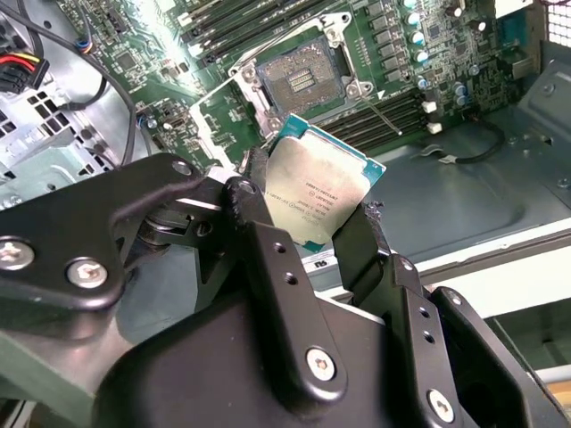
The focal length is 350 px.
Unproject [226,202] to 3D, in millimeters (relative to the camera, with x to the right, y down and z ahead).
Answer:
(-17, -3, 106)

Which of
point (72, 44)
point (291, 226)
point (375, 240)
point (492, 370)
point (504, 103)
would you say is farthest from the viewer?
point (504, 103)

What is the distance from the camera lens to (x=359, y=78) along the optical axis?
0.285 m

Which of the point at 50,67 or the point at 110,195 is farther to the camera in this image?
the point at 50,67

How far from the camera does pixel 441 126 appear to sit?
0.956 ft

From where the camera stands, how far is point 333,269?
24.3cm

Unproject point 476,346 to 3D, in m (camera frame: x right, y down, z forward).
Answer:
(0.053, 0.037, 0.097)

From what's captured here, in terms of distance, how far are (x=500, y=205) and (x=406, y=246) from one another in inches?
2.53

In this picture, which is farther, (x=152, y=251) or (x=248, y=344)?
(x=152, y=251)

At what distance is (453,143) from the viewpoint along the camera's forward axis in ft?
0.964

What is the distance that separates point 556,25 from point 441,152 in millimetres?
107

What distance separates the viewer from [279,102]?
0.969ft

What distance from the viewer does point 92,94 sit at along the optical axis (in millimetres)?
309

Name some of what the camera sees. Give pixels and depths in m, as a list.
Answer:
- cpu (325, 192): 0.146 m
- thin locking lever (391, 124): 0.305 m

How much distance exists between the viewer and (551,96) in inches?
8.72

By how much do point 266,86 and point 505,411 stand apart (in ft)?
0.857

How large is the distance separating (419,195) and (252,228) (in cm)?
20.9

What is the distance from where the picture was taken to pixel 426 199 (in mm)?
260
